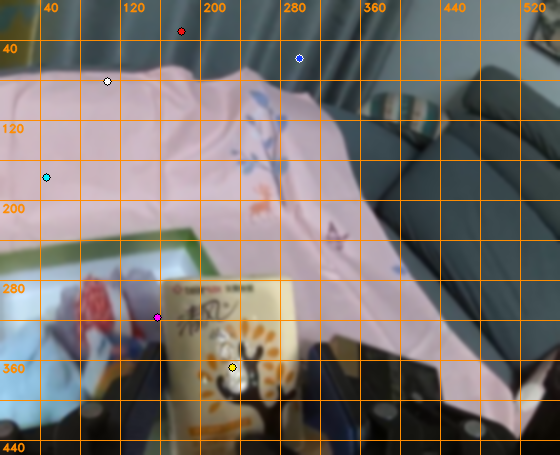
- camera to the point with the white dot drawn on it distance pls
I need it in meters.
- 0.443 metres
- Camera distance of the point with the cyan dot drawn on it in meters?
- 0.382 metres
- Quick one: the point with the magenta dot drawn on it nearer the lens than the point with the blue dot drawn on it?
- yes
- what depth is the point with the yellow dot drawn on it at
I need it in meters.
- 0.101 metres
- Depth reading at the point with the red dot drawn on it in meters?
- 0.770 metres
